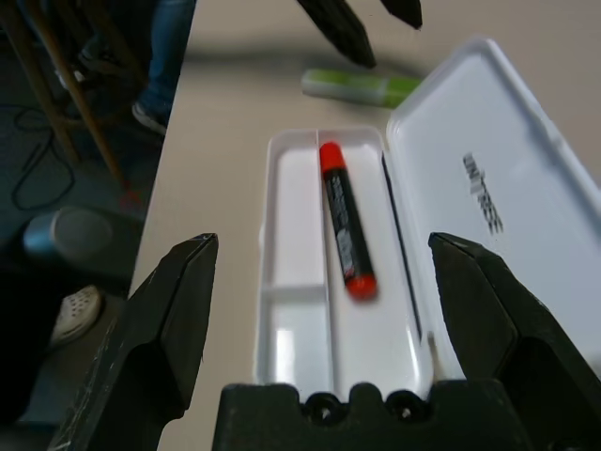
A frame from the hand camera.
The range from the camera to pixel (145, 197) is 49.0 in.
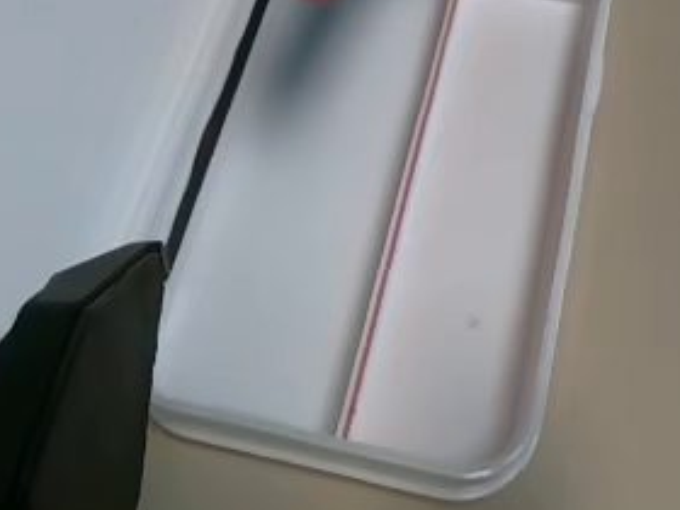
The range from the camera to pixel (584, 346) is 8.2 in.
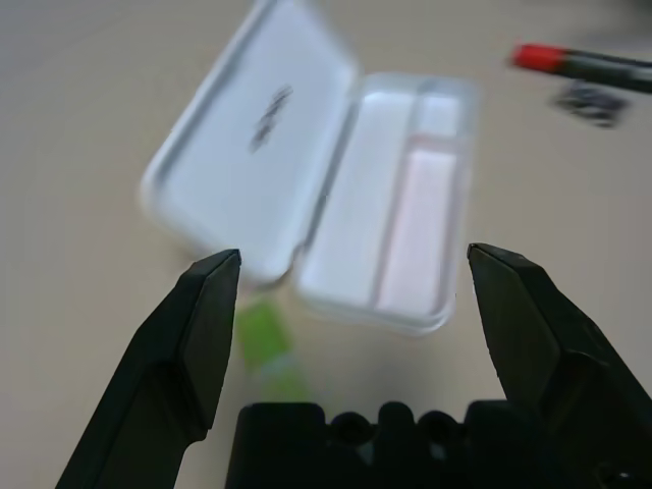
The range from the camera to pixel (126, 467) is 2.5 in.
